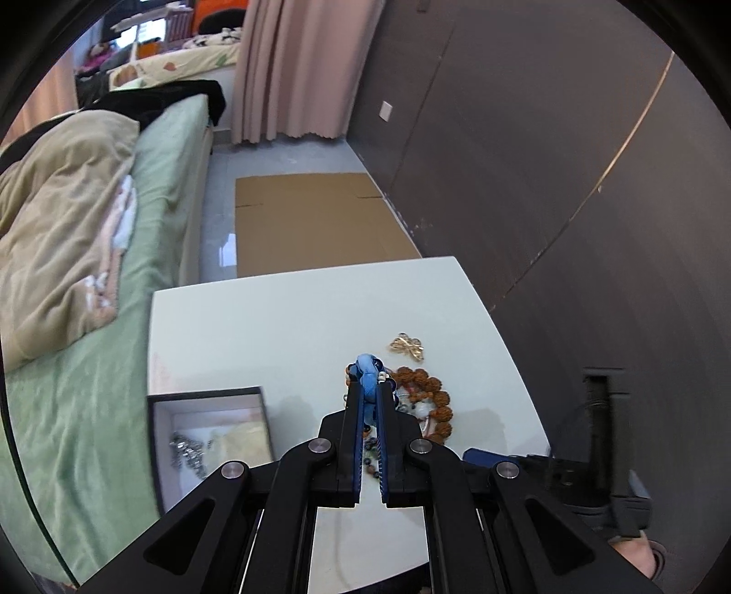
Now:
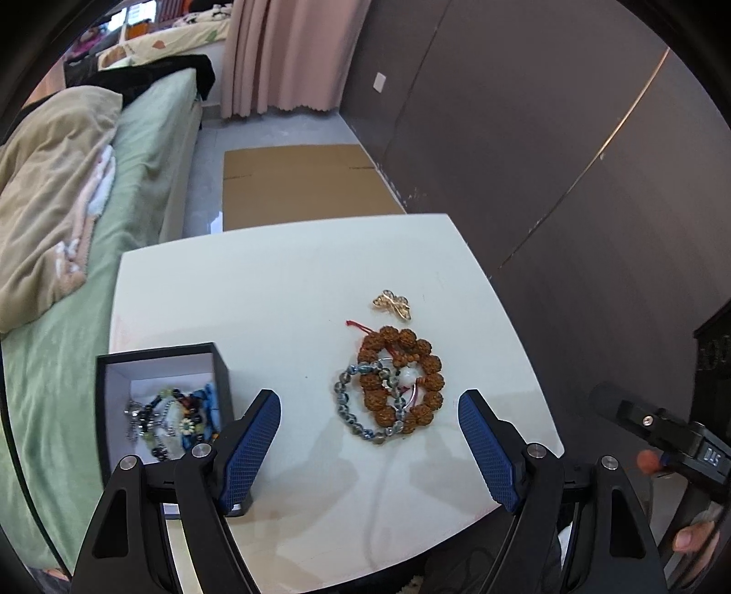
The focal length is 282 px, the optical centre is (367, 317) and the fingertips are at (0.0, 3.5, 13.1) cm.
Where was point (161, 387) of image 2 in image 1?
[205, 422]
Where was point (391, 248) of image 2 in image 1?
[405, 293]
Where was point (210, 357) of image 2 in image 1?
[257, 398]
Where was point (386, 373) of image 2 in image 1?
[404, 408]
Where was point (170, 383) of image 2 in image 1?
[214, 419]
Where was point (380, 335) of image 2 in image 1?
[397, 375]
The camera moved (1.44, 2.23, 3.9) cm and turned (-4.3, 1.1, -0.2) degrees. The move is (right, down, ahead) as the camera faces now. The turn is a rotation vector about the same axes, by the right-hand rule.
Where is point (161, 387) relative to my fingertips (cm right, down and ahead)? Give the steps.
Same point in image 1: (205, 422)
Lens distortion: too large to triangulate
Depth by eye ≈ 18.3 cm
Right of the camera ≈ -17.2 cm
Down from the camera ≈ 5.8 cm
From the fingertips = (right, down, depth) - fingertips = (-17.2, 5.8, 18.3) - (0.0, 3.5, 13.1) = (-17.2, 2.3, 5.2) cm
Between the fingers? no
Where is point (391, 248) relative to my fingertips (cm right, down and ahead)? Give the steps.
Same point in image 1: (405, 293)
Lens distortion: small
Without the rotation = (405, 293) rotated by (4.3, -1.1, 0.2) degrees = (400, 272)
Shift in y = 272 - 248 = 24 px
Pixels from centre = 272 - 317 = -45 px
Depth = (focal length * move down - pixels from centre * move ahead) / shift = (282 * 2.23 - (-45) * 3.9) / 24 = (628.86 - (-175.5)) / 24 = 804.36 / 24 = 33.5 cm
Right of the camera ≈ 2.9 cm
Down from the camera ≈ -8.5 cm
From the fingertips = (right, down, depth) - fingertips = (2.9, -8.5, 33.5) - (0.0, 3.5, 13.1) = (2.9, -12.0, 20.4) cm
Between the fingers? no
